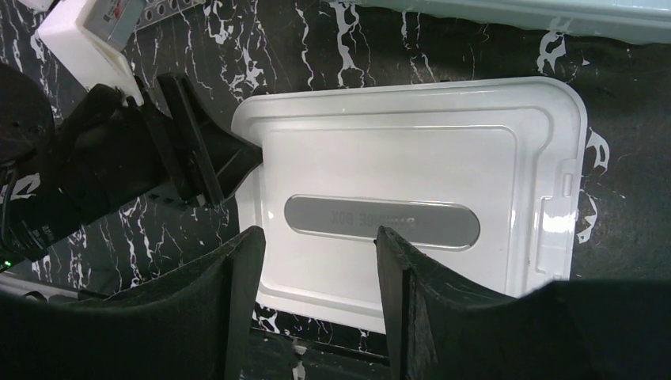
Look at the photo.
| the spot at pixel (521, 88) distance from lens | 23.1cm. |
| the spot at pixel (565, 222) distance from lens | 23.3cm. |
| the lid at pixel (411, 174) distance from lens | 27.0cm. |
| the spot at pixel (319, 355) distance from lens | 36.2cm. |
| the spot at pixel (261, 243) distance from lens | 14.6cm. |
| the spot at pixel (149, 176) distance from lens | 23.7cm. |
